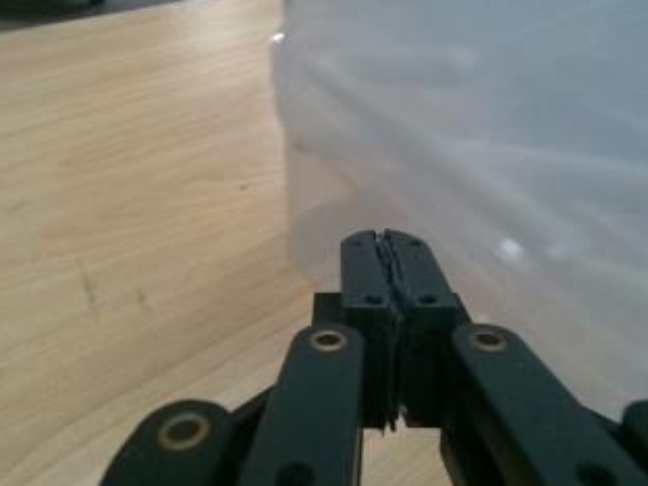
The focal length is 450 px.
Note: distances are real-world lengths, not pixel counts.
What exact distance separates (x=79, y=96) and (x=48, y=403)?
0.22 meters

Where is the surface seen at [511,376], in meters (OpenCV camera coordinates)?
(0.026, 0.019, 0.063)

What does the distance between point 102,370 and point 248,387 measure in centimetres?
6.4

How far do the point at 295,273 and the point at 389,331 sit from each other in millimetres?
163

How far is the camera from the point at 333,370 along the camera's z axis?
0.215 feet

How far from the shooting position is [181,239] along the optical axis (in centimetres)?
24.9

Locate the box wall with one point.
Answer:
(534,181)

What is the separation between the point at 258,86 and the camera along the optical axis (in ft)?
1.14

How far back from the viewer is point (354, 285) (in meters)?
0.09

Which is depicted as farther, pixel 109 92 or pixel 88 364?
pixel 109 92

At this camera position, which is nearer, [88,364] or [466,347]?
[466,347]

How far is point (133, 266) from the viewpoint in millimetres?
235

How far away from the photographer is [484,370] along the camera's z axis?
0.212 feet

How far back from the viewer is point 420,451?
0.19 m

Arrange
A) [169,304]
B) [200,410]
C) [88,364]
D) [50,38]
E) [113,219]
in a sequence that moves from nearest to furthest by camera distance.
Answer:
1. [200,410]
2. [88,364]
3. [169,304]
4. [113,219]
5. [50,38]

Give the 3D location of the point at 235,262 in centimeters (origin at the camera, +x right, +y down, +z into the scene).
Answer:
(-4.7, 1.1, 24.2)

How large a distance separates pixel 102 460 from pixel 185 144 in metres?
0.19

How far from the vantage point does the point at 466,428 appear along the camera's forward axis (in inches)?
2.73
